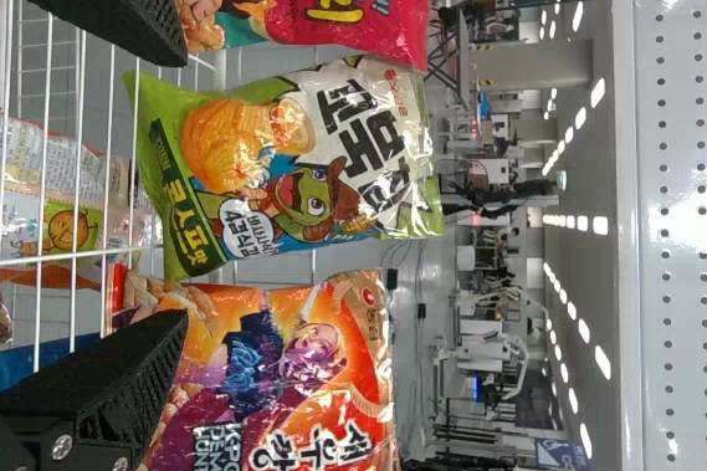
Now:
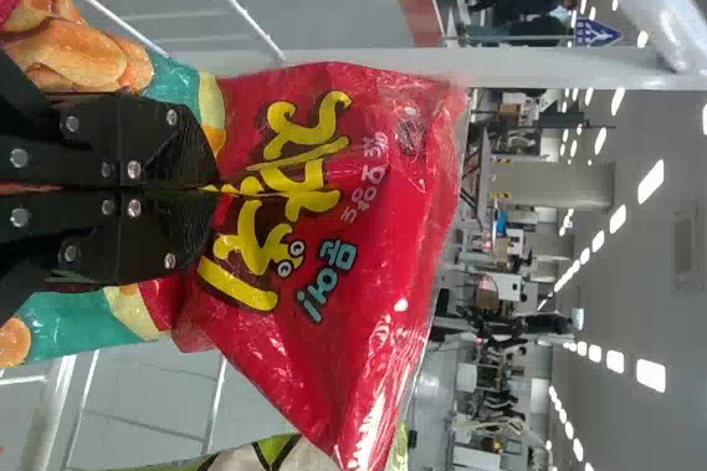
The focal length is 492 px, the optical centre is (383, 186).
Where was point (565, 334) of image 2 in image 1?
[551, 195]
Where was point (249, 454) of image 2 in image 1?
[341, 65]
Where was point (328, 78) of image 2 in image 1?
out of view
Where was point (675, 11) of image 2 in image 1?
out of view
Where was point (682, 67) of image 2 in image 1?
out of view
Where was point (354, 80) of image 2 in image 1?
out of view
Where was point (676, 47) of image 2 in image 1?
out of view
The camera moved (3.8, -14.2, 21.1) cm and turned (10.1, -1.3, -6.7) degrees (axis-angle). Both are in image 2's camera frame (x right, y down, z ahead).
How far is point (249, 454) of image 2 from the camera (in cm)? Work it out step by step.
Same point in image 1: (341, 65)
Lens distortion: small
With the camera's turn undone = (341, 65) rotated by (-10.1, 1.3, 6.7) degrees = (362, 151)
Shift in y = 151 − 454 = -303 px
Pixels from centre = 151 − 186 = -35 px
Depth = (focal length × move down − pixels from centre × move ahead) / shift = (492 × (-14.2) − (-35) × 21.1) / (-303) = (-6986.4 − (-738.5)) / (-303) = -6247.9 / (-303) = 20.6 cm
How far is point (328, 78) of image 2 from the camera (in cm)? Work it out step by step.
Same point in image 1: out of view, so can't triangulate
Depth ≈ 21.8 cm
